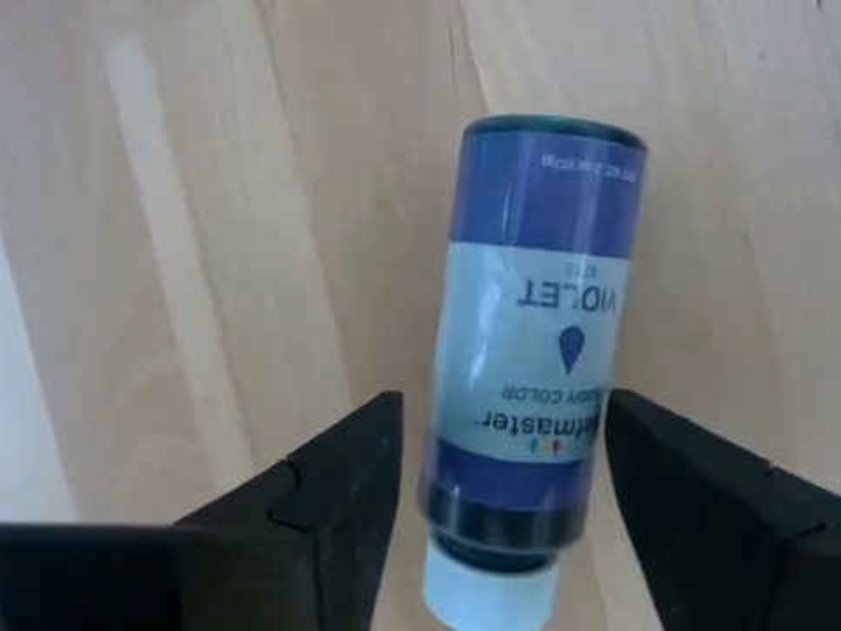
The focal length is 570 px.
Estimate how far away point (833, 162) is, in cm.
11.5
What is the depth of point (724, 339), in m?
0.12
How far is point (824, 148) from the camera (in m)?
0.12
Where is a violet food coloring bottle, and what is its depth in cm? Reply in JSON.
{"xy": [538, 351], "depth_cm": 8.9}
